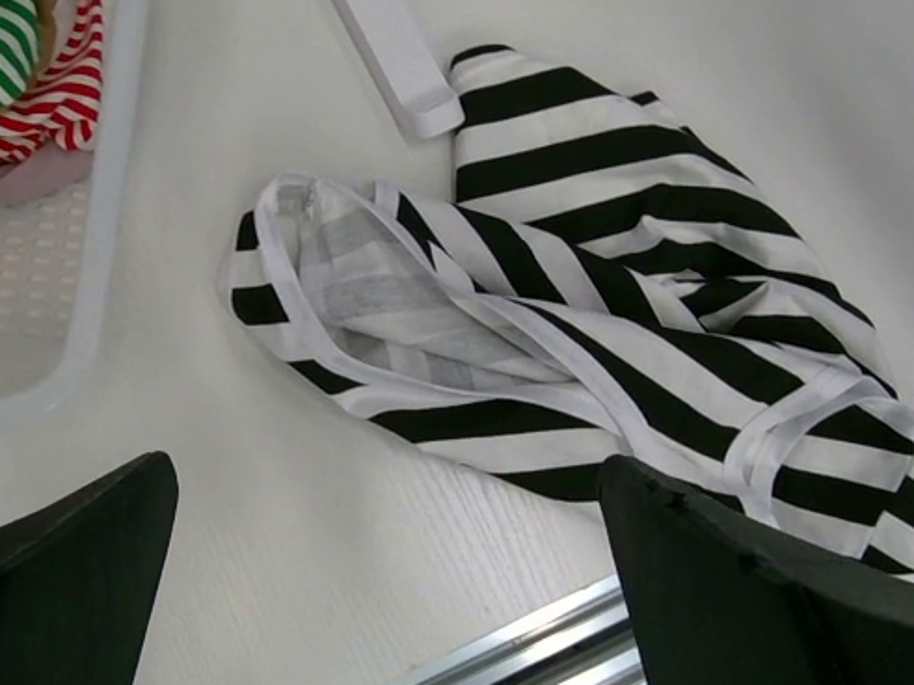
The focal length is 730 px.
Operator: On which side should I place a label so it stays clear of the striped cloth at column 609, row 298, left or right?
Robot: left
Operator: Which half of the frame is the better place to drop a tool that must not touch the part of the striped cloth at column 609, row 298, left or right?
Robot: left
